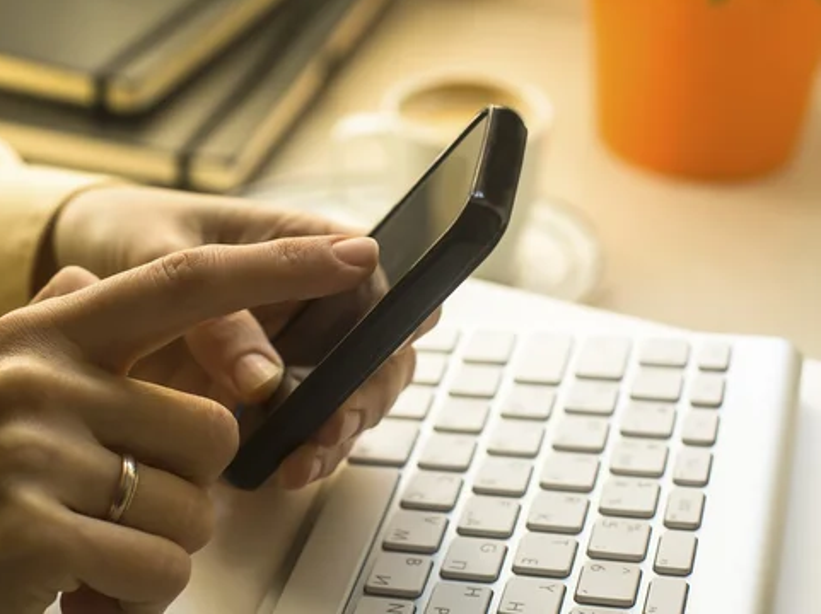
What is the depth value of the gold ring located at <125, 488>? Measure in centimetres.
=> From the viewpoint of this photo, the gold ring located at <125, 488> is 51.3 centimetres away.
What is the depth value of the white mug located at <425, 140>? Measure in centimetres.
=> From the viewpoint of this photo, the white mug located at <425, 140> is 72.9 centimetres away.
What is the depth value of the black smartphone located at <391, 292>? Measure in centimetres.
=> From the viewpoint of this photo, the black smartphone located at <391, 292> is 52.7 centimetres away.
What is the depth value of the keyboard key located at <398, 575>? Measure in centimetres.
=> From the viewpoint of this photo, the keyboard key located at <398, 575> is 53.8 centimetres away.
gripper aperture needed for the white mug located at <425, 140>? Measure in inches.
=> A gripper closing on the white mug located at <425, 140> needs an opening of about 3.1 inches.
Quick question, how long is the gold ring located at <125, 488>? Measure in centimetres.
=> Lengthwise, the gold ring located at <125, 488> comes in at around 1.7 centimetres.
